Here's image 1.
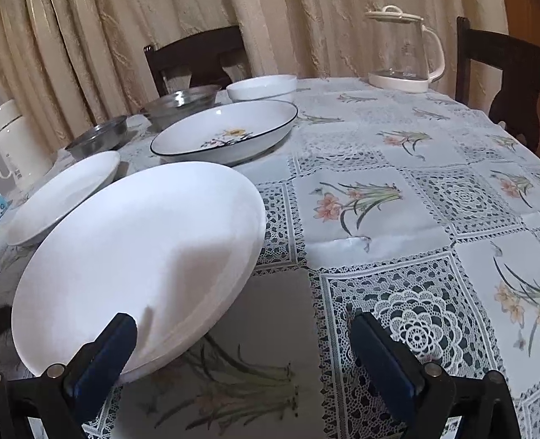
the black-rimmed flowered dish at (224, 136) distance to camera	323 mm
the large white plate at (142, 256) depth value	172 mm
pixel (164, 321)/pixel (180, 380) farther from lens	pixel (164, 321)
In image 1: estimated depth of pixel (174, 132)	317 mm
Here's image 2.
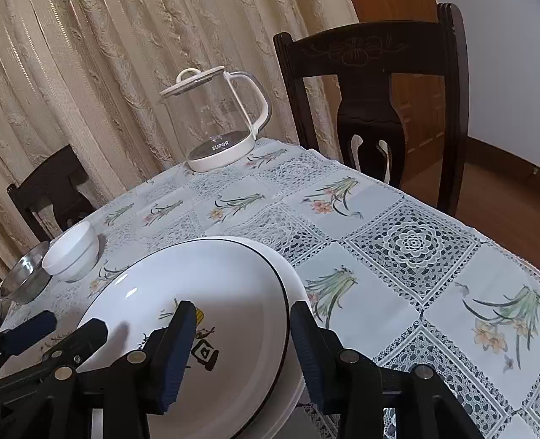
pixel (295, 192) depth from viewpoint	325 mm
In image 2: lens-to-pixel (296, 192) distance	325 mm
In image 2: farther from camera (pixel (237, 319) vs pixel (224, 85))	pixel (224, 85)
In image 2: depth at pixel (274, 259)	150 mm
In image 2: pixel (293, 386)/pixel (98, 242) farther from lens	pixel (98, 242)
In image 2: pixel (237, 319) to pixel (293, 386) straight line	71 mm
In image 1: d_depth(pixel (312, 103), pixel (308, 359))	310 mm
